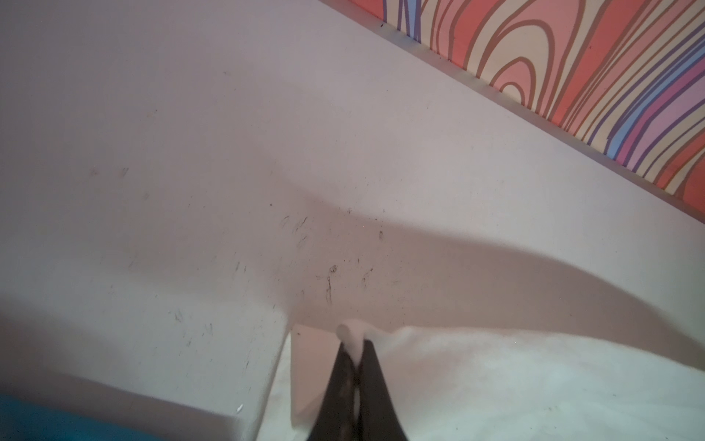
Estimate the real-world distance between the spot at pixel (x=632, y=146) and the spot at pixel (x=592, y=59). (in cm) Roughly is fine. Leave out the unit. 14
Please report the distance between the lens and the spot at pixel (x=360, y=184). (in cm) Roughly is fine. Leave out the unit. 19
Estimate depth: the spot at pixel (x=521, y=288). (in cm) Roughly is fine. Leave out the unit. 21
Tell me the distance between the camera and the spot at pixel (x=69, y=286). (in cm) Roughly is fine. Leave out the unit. 13
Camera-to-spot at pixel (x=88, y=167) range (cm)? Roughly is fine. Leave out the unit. 14
